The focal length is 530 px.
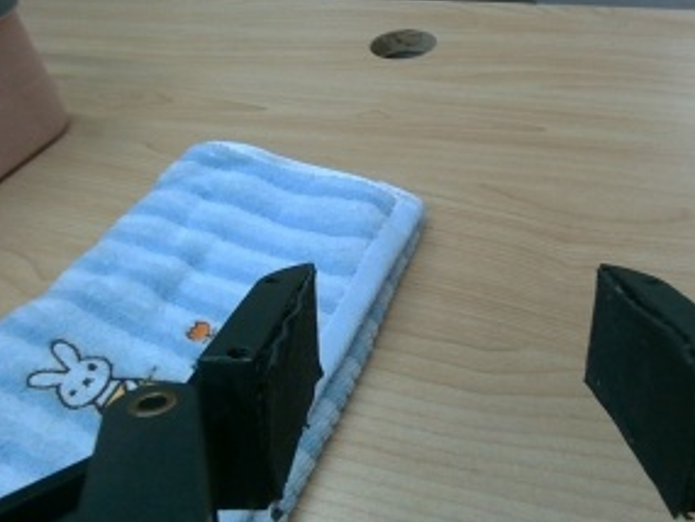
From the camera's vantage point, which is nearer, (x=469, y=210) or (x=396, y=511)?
(x=396, y=511)

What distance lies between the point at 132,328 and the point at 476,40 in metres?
0.305

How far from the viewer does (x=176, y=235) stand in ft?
0.785

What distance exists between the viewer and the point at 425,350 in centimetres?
20.0

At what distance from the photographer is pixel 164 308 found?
213mm

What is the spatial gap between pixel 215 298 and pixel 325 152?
0.124 metres

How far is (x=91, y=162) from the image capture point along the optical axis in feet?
1.089

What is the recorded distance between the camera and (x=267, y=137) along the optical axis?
1.056ft

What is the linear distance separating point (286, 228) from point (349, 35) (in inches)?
9.34

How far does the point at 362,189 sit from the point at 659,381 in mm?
173

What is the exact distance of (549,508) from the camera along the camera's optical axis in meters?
0.153

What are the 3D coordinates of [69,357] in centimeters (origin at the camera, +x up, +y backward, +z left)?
(-3.5, -20.0, 9.8)

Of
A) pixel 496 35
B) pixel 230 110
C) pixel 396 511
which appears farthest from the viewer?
pixel 496 35

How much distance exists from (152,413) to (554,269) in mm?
188

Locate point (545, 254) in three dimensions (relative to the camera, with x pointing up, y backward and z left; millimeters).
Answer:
(3, -224, -87)

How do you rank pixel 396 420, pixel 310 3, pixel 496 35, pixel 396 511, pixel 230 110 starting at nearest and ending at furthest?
1. pixel 396 511
2. pixel 396 420
3. pixel 230 110
4. pixel 496 35
5. pixel 310 3

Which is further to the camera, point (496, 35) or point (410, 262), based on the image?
point (496, 35)

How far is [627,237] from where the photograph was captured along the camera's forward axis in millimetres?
223

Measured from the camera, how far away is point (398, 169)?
28.2 centimetres

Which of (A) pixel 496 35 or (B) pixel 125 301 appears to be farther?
(A) pixel 496 35

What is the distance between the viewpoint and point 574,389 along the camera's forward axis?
0.178 metres

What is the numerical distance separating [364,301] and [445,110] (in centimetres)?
16.7

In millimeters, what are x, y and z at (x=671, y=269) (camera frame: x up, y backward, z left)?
(-3, -207, -136)
